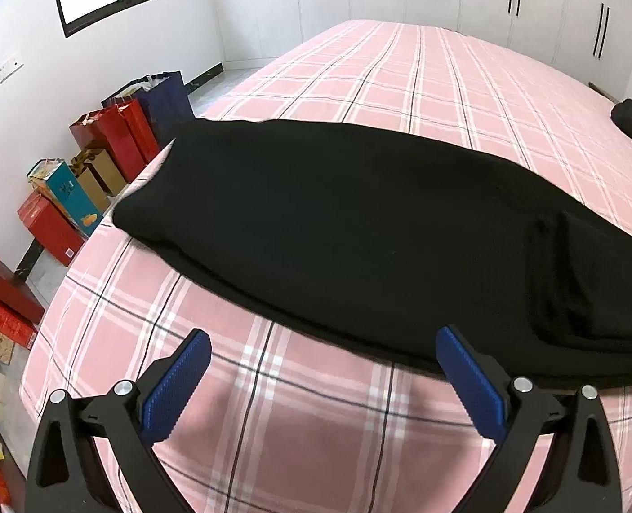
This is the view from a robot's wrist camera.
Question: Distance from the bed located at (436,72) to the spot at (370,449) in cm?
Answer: Approximately 64.4 cm.

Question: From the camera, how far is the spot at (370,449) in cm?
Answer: Approximately 13.3 cm.

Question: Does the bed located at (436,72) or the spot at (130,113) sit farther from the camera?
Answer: The spot at (130,113).

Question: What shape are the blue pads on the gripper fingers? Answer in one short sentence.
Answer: They are roughly rectangular.

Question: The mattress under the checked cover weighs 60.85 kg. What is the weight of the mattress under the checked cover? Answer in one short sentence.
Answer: The mattress weighs 60.85 kg.

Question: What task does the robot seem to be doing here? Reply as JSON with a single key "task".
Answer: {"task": "folding or arranging a piece of black fabric"}

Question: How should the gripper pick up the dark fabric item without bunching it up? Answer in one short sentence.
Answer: Pinch it lightly by an edge or corner and lift it slowly so that it stays flat.

